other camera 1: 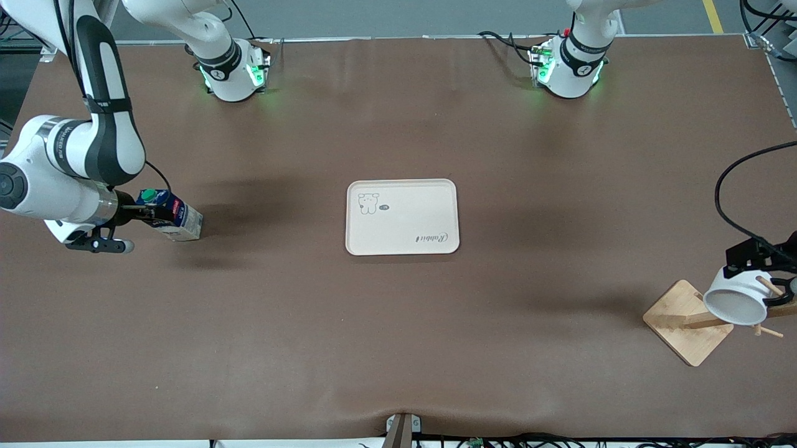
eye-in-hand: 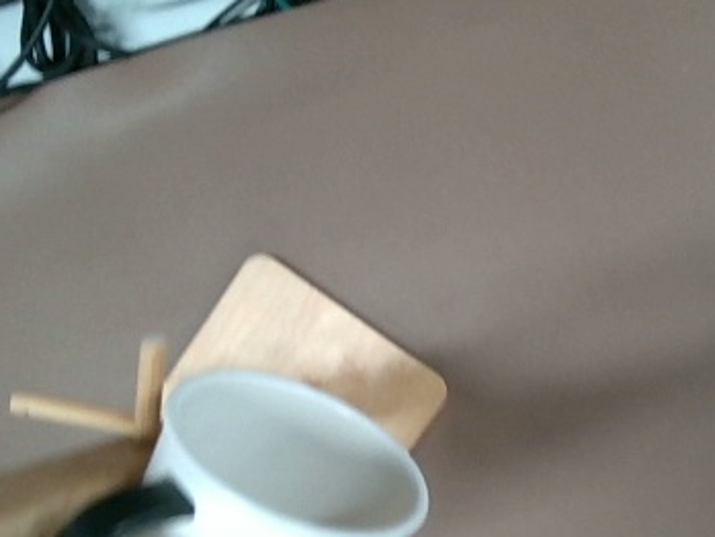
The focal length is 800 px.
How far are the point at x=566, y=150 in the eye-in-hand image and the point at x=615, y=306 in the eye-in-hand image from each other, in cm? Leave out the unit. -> 10.7
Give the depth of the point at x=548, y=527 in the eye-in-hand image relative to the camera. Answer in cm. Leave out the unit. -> 50.3
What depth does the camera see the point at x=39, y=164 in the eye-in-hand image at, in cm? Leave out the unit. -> 58.3
